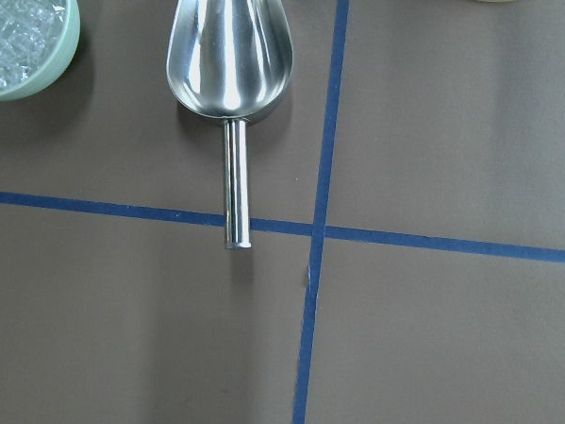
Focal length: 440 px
From the viewpoint of this photo, the spot at pixel 158,8 is 373 mm away.
By my estimate, the spot at pixel 258,226 is 363 mm from the camera.
The spot at pixel 178,110 and the spot at pixel 158,8 are 91 mm apart.
By my estimate, the spot at pixel 300,141 is 364 mm from the camera.
The depth at the spot at pixel 94,289 is 366 mm.
Relative to the camera, the spot at pixel 408,213 sits at a depth of 358 mm.
The depth of the spot at pixel 49,100 is 374 mm.
